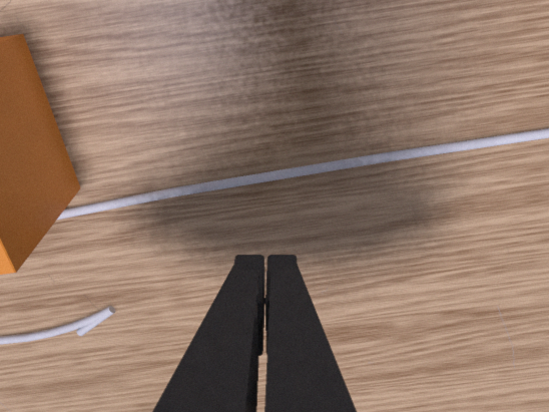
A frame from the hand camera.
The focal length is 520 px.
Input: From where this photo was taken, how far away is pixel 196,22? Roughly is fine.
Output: 0.16m, roughly.
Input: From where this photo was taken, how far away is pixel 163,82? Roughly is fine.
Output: 0.16m, roughly.
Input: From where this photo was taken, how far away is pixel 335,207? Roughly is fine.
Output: 0.18m, roughly.
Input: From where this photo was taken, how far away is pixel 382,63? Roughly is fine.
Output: 0.16m, roughly.
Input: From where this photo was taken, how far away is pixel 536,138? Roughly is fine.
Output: 0.17m, roughly.
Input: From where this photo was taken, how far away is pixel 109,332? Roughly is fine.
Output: 0.21m, roughly.
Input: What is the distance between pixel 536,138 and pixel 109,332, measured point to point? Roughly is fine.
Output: Estimated: 0.17m.
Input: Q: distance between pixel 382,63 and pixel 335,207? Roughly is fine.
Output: Approximately 0.05m.
